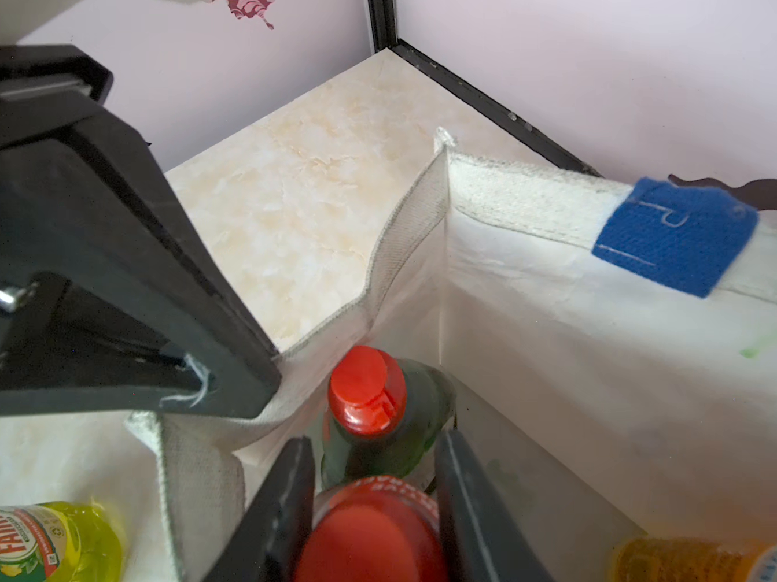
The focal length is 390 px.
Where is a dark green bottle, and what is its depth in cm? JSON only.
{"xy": [391, 398], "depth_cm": 11.5}
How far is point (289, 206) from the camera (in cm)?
46.8
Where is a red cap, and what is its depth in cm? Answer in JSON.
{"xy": [372, 547], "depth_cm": 6.7}
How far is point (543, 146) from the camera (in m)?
0.48
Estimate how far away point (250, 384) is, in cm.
10.8
